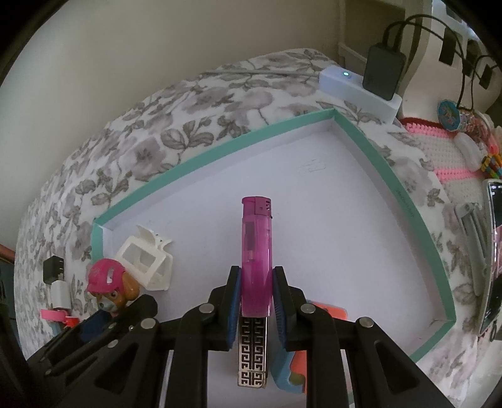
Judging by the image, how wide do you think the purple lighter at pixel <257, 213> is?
1.8 cm
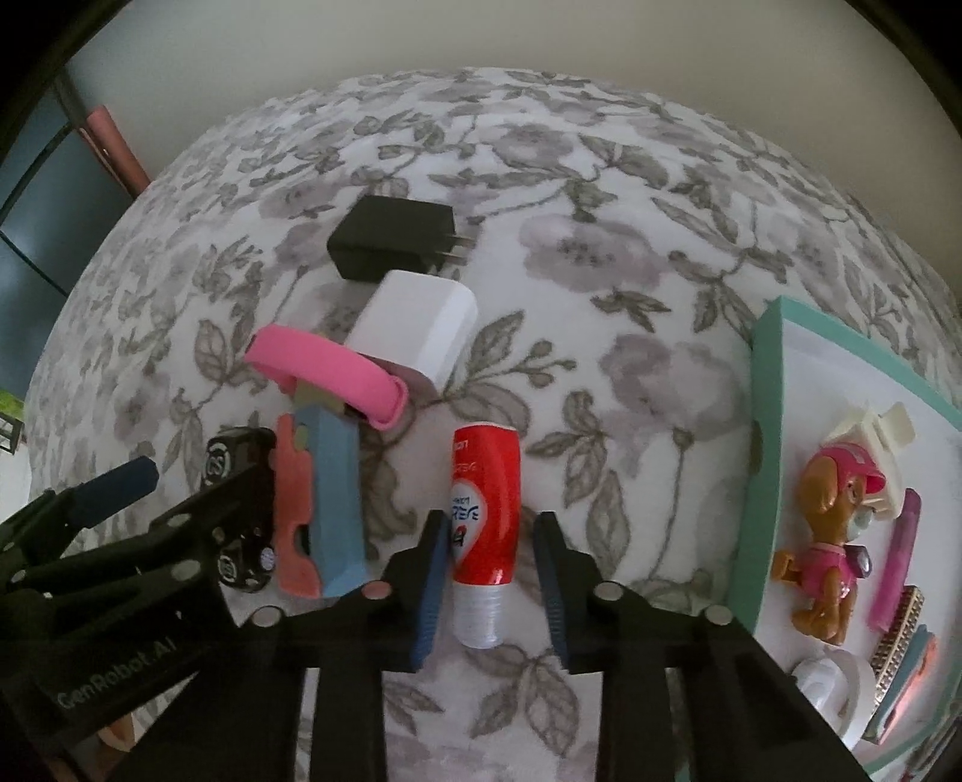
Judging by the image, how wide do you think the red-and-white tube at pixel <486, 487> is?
2.1 cm
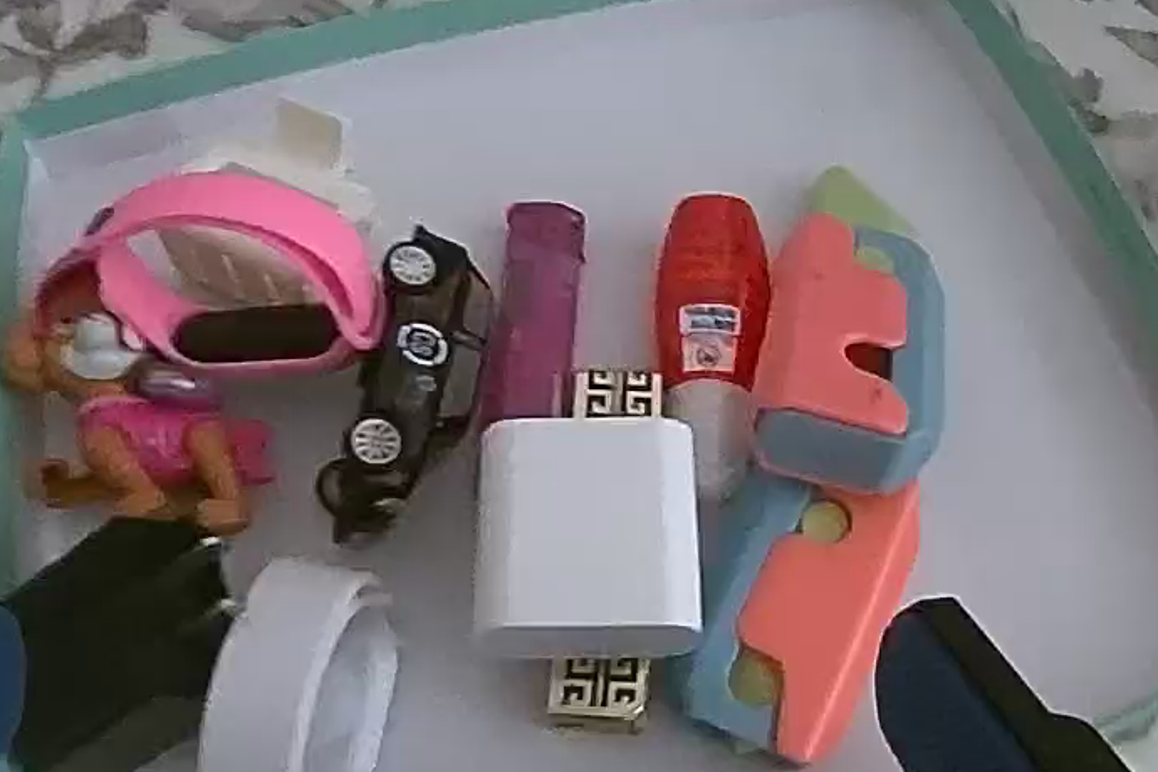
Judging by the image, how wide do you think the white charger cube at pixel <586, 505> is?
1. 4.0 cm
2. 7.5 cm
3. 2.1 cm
1
